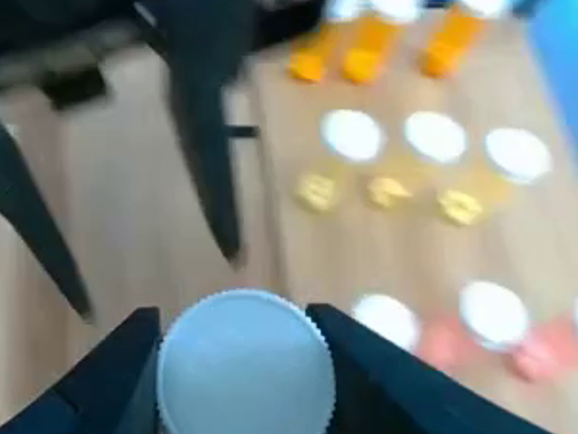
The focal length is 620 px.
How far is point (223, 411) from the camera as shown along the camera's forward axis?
86 millimetres

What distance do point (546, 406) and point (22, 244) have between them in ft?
1.155

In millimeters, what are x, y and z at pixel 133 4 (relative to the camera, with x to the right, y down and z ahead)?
(-49, -66, 189)

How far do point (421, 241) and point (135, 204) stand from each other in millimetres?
228

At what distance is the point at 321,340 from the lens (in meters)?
0.094

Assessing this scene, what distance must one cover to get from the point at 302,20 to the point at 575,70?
193.8 cm

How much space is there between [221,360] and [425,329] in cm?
26.6

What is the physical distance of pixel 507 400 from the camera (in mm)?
337

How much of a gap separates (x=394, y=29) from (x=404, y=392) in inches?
12.42

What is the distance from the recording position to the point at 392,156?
0.387 metres

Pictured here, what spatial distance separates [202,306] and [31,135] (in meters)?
0.448

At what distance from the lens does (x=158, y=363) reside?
0.286 ft

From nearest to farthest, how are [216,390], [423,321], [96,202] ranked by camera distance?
[216,390] → [423,321] → [96,202]

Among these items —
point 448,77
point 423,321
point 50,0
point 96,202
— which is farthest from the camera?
point 96,202

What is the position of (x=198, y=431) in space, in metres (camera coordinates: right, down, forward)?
(-0.013, 0.030, 0.085)

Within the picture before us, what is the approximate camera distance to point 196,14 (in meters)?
0.194

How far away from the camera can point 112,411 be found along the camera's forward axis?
66mm

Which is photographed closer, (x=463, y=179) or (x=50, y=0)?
(x=50, y=0)

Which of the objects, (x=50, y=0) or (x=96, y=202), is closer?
(x=50, y=0)

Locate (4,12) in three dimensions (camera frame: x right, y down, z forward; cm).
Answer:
(-8.3, -6.0, 17.1)

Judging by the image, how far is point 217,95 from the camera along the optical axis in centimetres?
18.7

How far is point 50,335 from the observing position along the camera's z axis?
42.1cm

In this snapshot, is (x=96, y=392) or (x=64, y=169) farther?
(x=64, y=169)
